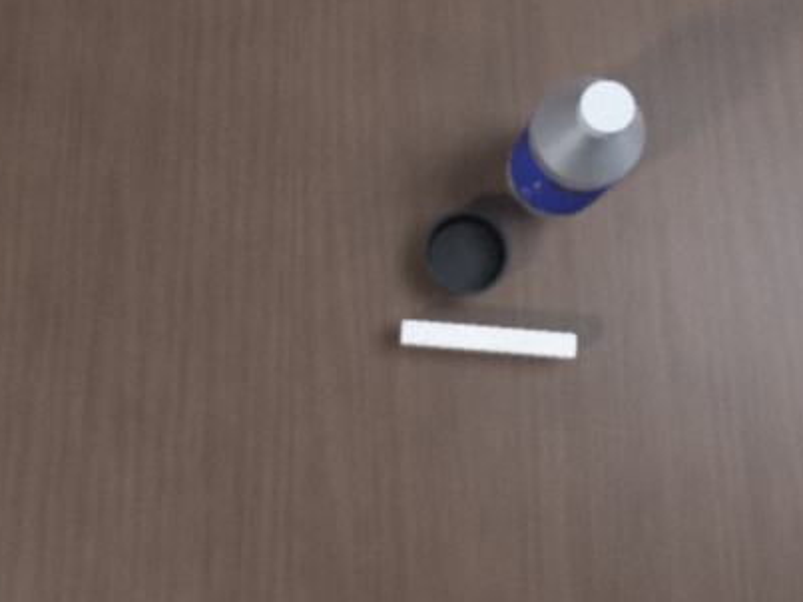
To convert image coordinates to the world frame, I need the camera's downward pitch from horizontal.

82 degrees

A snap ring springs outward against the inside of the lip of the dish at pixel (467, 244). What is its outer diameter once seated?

5.3 centimetres

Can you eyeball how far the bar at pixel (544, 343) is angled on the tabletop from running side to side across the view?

4 degrees

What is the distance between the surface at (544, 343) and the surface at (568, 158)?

13.9 centimetres

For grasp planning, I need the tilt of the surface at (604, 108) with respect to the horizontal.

0 degrees

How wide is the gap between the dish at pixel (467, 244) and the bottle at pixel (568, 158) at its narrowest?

2.7 centimetres

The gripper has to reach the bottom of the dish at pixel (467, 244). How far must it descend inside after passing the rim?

2.0 centimetres

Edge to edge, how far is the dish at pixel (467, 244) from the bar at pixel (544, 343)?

2.0 centimetres

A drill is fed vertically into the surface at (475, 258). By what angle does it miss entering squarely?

0 degrees

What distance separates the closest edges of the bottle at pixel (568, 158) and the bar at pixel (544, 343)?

8.2 centimetres

